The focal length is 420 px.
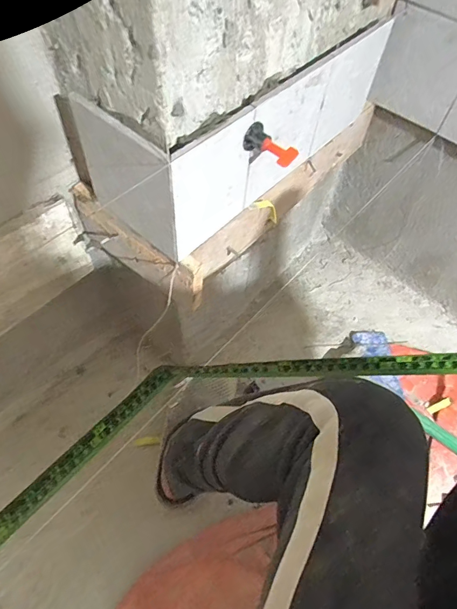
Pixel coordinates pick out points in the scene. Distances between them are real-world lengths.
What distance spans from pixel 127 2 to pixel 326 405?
37.4 centimetres

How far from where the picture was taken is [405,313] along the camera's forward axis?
0.948 m

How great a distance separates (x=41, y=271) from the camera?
604mm

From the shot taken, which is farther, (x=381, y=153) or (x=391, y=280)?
(x=391, y=280)

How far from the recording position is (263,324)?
36.12 inches

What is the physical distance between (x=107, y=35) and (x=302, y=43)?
0.775 ft

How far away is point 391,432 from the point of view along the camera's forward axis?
36.9 cm

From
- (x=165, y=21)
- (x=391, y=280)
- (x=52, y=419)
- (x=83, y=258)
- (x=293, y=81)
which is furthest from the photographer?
(x=391, y=280)

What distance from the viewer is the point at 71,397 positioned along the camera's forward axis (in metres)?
0.802

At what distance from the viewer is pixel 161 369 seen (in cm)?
42.3

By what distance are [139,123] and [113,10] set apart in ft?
0.315

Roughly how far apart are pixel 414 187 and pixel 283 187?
0.329 meters

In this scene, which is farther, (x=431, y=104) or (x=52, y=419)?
(x=52, y=419)

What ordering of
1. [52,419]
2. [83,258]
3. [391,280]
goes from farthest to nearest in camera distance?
[391,280], [52,419], [83,258]

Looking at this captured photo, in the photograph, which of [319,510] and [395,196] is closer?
[319,510]

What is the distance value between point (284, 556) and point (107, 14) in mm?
465

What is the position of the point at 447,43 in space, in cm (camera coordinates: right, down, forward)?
(31.3, -37.3, 59.6)

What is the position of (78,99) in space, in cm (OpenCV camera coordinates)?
(-15.4, -21.1, 43.0)

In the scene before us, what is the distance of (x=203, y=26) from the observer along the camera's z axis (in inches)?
14.00

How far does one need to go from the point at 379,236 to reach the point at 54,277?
2.270 ft

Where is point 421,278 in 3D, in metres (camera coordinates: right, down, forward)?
(0.433, -0.059, 0.934)

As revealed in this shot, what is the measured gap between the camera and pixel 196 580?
65.0 cm

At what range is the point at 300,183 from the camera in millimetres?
669
